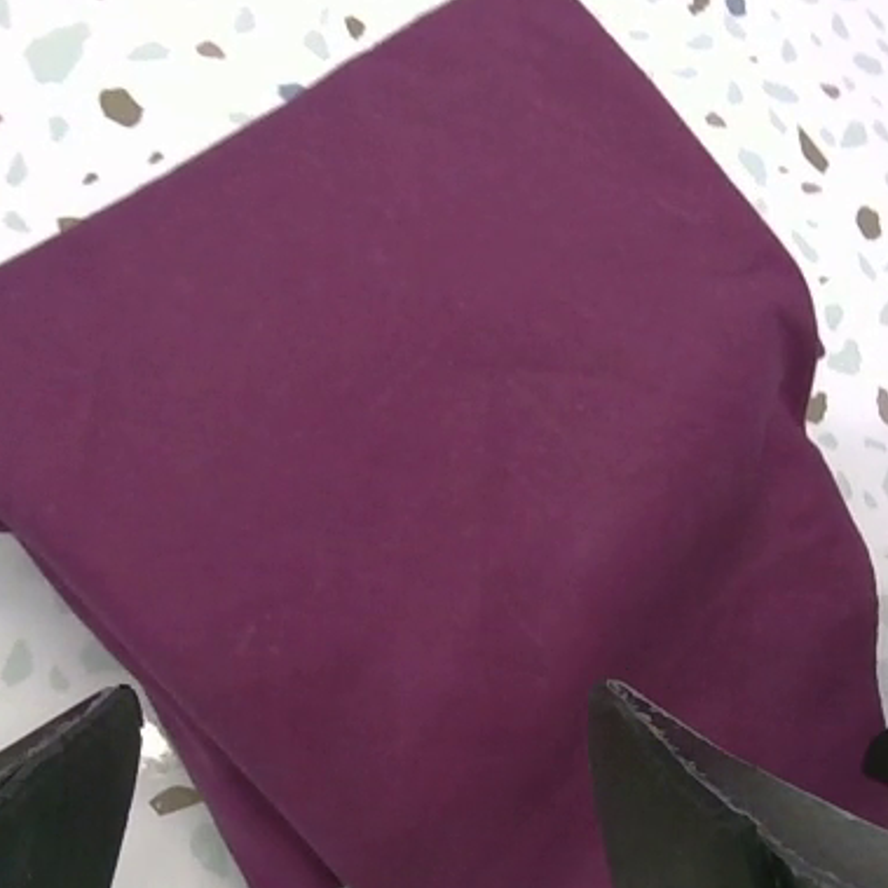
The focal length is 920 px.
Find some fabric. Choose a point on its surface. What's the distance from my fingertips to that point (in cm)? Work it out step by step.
Where the fingertips would meet: at (365, 697), depth ≈ 14.8 cm
Fabric: at (392, 427), depth ≈ 27.2 cm
Forward = object depth − fingertip depth = 27.2 − 14.8 = 12.4 cm
Right of the fingertips ≈ 0.1 cm
Down from the fingertips ≈ -6.0 cm
Distance = √(forward² + right² + down²) = √(12.4² + 0.1² + (-6.0)²) = 13.8 cm
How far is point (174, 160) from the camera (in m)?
0.352
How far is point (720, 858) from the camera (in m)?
0.089
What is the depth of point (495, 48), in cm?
31.4
